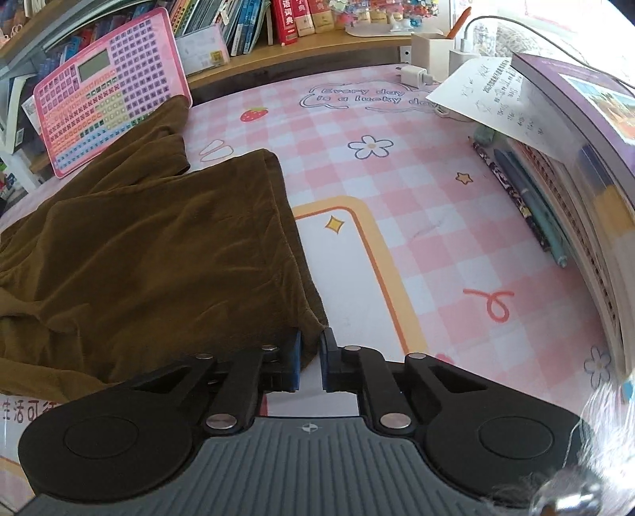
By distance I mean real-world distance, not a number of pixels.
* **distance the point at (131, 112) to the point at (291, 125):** 305 mm
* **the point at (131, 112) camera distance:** 390 mm
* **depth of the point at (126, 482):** 34 mm
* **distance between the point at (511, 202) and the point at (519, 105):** 87 mm
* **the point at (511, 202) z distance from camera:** 204 mm
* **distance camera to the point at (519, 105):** 175 mm
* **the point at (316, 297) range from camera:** 172 mm
